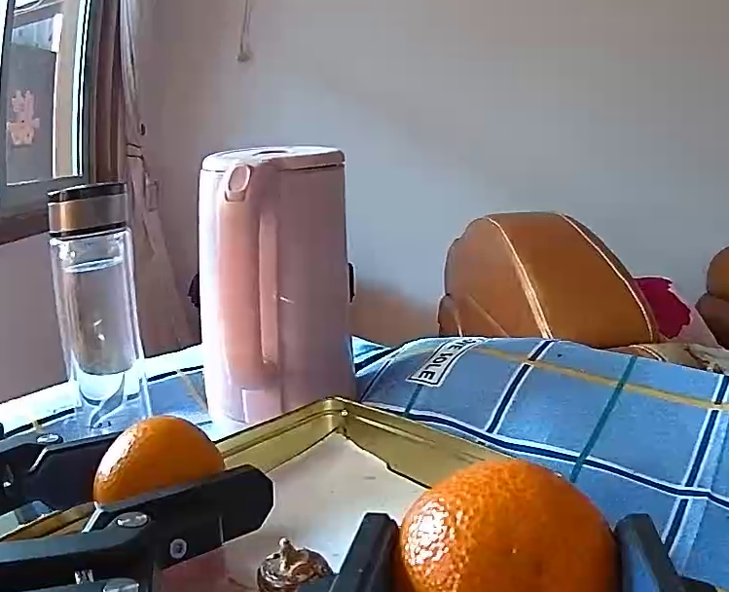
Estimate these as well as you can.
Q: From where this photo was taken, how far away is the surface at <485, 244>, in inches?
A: 64.7
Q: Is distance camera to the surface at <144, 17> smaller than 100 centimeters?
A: No.
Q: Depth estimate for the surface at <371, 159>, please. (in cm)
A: 251.0
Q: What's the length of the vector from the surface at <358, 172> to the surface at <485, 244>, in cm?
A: 103.0
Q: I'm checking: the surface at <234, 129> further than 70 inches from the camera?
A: Yes.
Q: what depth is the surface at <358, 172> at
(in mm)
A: 2526
